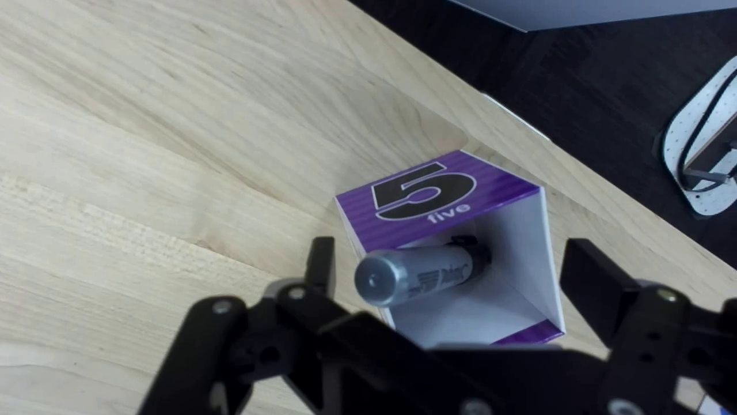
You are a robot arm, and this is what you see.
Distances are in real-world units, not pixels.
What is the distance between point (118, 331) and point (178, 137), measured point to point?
Approximately 115 millimetres.
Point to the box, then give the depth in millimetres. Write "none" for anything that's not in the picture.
(426, 198), 199 millimetres
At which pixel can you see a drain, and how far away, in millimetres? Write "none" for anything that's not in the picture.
none
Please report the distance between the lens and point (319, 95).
Approximately 221 millimetres.
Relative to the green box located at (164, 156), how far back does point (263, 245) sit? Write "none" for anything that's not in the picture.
none
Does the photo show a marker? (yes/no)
Yes.
